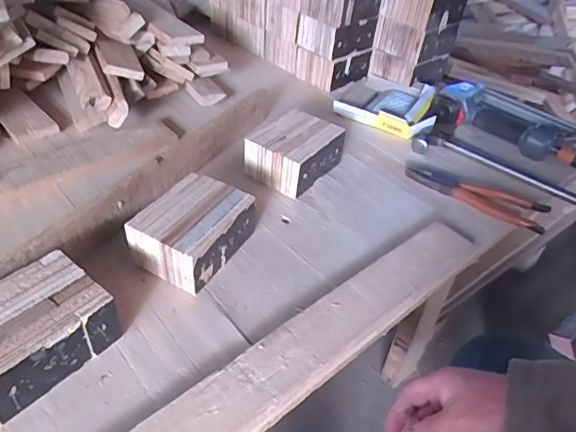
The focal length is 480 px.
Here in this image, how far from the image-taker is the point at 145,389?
435 mm

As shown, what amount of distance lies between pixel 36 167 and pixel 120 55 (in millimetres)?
232

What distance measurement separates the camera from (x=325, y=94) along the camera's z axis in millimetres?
886

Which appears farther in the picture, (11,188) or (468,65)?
(468,65)

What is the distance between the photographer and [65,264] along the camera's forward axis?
0.458 metres

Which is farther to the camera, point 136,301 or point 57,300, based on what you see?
point 136,301

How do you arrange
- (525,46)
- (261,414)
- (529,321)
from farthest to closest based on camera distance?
(529,321)
(525,46)
(261,414)

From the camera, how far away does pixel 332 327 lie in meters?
0.487

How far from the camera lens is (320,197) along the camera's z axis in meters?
0.661

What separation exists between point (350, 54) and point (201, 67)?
0.890 ft

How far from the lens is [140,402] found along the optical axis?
42.6 centimetres

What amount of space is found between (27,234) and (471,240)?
0.549 metres

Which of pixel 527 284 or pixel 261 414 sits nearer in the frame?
pixel 261 414

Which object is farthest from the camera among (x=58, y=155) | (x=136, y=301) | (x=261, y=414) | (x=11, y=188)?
(x=58, y=155)

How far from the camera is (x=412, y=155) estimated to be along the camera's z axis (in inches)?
29.57

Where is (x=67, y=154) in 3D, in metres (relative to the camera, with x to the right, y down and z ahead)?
(-0.306, -0.086, 0.665)

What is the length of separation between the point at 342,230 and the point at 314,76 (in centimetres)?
37.9

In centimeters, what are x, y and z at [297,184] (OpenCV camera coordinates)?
(1.3, -4.2, 64.1)

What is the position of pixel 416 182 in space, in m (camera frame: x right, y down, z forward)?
(0.186, -0.048, 0.693)

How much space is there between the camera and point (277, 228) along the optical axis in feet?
2.016

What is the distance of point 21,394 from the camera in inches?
15.53

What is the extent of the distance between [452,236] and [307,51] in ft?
1.531

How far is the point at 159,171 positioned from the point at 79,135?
0.694 feet
